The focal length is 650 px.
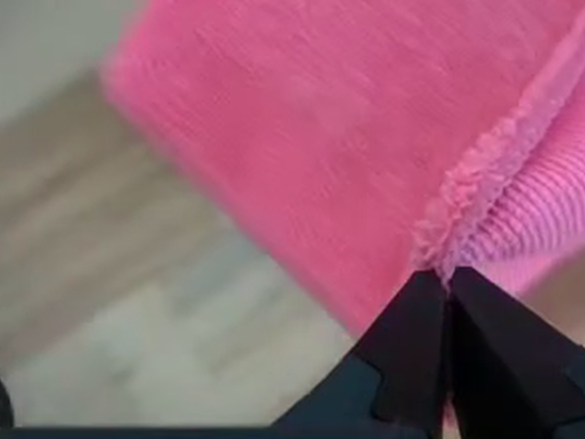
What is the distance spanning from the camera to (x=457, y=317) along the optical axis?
3.44 inches

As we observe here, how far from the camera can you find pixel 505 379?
6.9 centimetres

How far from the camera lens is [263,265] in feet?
0.707

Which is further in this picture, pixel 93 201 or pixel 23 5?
pixel 23 5

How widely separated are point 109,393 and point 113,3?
13.8 centimetres

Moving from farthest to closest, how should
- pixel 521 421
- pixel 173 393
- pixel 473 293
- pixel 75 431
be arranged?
1. pixel 173 393
2. pixel 473 293
3. pixel 521 421
4. pixel 75 431

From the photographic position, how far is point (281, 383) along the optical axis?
0.684 ft

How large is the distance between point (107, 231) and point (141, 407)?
0.060 meters

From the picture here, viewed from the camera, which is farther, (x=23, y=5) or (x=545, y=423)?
(x=23, y=5)

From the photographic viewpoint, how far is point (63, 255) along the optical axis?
0.236m

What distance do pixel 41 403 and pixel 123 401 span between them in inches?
1.15

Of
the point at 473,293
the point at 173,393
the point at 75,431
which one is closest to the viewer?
the point at 75,431

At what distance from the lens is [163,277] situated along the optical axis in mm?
224

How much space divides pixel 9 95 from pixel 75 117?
0.096ft

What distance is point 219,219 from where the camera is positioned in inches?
8.74

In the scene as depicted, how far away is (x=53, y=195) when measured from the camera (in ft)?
0.789

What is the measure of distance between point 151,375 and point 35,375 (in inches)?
1.63

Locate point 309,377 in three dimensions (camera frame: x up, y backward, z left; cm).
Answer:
(-4.9, -20.6, -0.6)

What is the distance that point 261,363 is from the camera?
0.211m

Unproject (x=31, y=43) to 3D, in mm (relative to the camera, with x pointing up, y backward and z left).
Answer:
(66, -253, 96)

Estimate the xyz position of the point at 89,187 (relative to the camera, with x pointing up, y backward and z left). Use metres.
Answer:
(0.012, -0.237, 0.070)

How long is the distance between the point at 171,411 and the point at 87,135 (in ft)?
0.329

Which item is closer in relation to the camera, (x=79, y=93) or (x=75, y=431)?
(x=75, y=431)
